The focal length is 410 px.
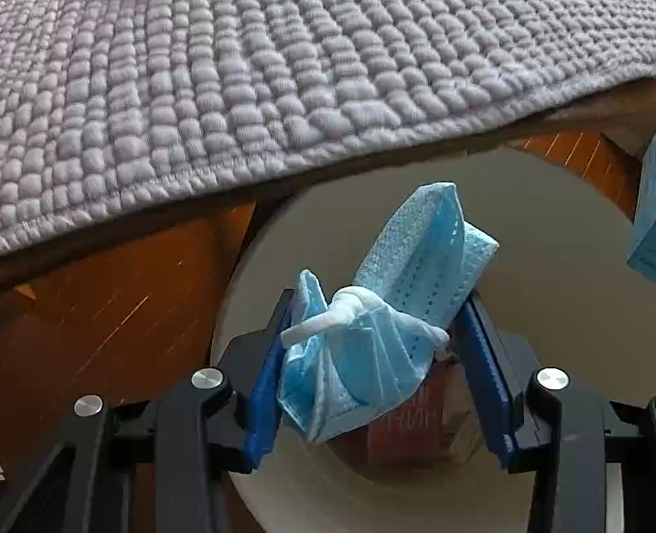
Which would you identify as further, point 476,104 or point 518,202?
point 518,202

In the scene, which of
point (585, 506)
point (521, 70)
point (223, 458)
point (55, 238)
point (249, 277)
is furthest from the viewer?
point (249, 277)

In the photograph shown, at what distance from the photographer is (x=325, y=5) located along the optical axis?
0.157m

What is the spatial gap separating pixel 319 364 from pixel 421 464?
32.0 cm

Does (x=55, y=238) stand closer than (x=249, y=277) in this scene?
Yes

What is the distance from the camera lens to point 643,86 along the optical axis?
0.492 feet

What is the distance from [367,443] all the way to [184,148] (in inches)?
11.62

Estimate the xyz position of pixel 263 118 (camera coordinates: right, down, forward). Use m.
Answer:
(-0.023, -0.051, 0.135)

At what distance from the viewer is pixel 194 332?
99.3cm

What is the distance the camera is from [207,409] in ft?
0.238

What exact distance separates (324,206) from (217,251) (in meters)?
0.891

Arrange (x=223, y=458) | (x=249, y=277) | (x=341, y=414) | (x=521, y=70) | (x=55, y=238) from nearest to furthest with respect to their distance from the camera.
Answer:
(x=223, y=458) → (x=341, y=414) → (x=55, y=238) → (x=521, y=70) → (x=249, y=277)

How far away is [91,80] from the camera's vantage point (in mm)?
144

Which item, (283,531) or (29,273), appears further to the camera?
(283,531)

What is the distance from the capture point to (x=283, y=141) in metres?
0.132

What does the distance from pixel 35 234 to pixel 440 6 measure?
0.197 metres

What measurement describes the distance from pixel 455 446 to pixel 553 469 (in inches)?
13.82

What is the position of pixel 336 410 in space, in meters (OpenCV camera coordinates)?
(0.001, 0.032, 0.087)

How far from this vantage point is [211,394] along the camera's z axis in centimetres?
7.4

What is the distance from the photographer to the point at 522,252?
0.247m

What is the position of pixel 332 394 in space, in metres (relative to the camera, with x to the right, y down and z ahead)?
(0.000, 0.028, 0.087)

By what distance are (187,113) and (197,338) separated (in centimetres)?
92.7

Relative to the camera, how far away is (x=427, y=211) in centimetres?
10.3
